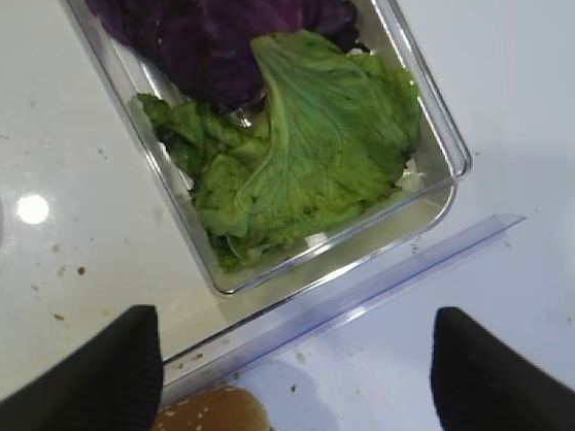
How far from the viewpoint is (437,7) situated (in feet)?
0.931

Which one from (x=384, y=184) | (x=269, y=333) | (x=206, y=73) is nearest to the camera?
(x=206, y=73)

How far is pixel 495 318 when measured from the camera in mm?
295

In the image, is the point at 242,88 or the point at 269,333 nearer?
the point at 242,88

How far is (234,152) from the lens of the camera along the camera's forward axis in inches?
10.08

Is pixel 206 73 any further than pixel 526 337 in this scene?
No

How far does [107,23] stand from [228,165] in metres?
0.093

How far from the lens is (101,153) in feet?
0.874

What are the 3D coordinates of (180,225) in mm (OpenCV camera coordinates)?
(-57, 5, 272)

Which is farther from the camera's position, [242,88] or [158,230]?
[158,230]

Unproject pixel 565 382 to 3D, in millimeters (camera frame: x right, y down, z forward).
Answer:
(166, 99, 301)

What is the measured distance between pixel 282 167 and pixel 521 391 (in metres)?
0.174

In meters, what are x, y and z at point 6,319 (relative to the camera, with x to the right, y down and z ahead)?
(-0.144, 0.053, 0.264)

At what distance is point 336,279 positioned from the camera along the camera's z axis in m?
0.284

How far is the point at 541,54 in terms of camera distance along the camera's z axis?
0.292 metres

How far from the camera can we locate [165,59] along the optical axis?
23.6cm

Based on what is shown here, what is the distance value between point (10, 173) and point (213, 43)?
0.127 m

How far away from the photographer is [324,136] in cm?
25.1

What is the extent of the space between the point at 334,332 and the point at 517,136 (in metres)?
0.156

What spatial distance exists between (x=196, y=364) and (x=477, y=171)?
0.632 ft

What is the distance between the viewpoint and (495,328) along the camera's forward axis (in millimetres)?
295

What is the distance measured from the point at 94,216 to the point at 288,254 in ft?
0.342

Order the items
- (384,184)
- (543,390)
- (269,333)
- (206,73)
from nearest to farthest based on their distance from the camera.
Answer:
1. (543,390)
2. (206,73)
3. (384,184)
4. (269,333)
